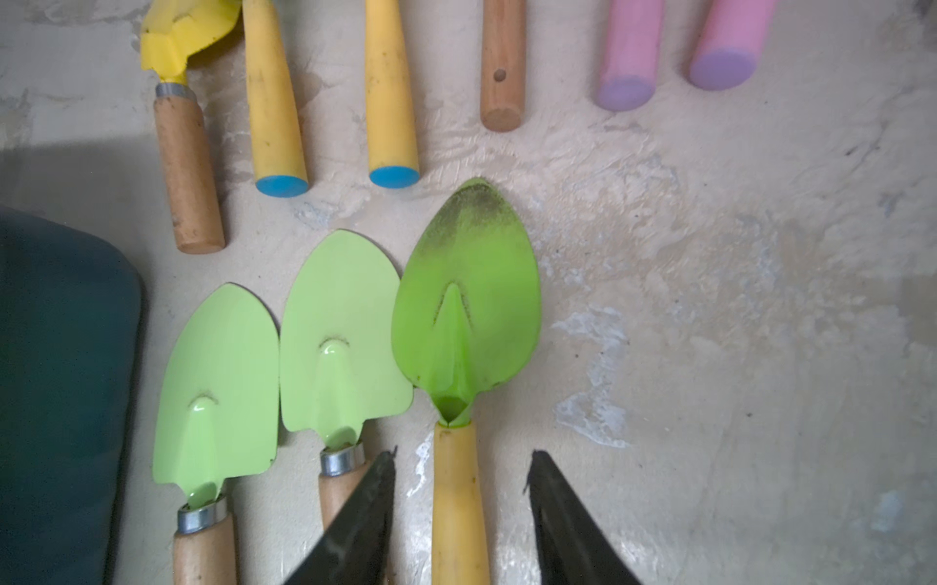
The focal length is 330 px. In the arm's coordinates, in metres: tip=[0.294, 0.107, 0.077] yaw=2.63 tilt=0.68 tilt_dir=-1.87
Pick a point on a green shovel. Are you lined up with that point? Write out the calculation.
Green shovel: pixel (466, 307)
Spot straight below the gripper: (487, 431)
Gap right in the image ≈ -0.005 m
Gap up in the image ≈ 0.052 m
Image right, in the arm's axes = (cos(yaw), sin(yaw)) = (cos(2.63), sin(2.63)) = (-0.872, 0.490)
Image up, in the arm's axes = (-sin(yaw), cos(yaw)) = (-0.490, -0.872)
Move = gap right × image right + gap up × image up = -0.005 × (-0.872, 0.490) + 0.052 × (-0.490, -0.872) = (-0.021, -0.048) m
Target = tip + move = (0.294, 0.107) + (-0.021, -0.048) = (0.273, 0.059) m
Distance to move = √((-0.021)² + (-0.048)²) = 0.052 m
Lined up (within 0.02 m)? 0.052 ≥ 0.02, so no
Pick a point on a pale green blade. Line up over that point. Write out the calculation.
Pale green blade: pixel (216, 419)
Spot straight below the gripper: (487, 431)
Gap right in the image ≈ -0.133 m
Gap up in the image ≈ 0.004 m
Image right, in the arm's axes = (cos(yaw), sin(yaw)) = (cos(2.63), sin(2.63)) = (-0.872, 0.490)
Image up, in the arm's axes = (-sin(yaw), cos(yaw)) = (-0.490, -0.872)
Move = gap right × image right + gap up × image up = -0.133 × (-0.872, 0.490) + 0.004 × (-0.490, -0.872) = (0.114, -0.069) m
Target = tip + move = (0.294, 0.107) + (0.114, -0.069) = (0.408, 0.038) m
Distance to move = √(0.114² + (-0.069)²) = 0.133 m
Already lined up (within 0.02 m)? 0.133 ≥ 0.02, so no
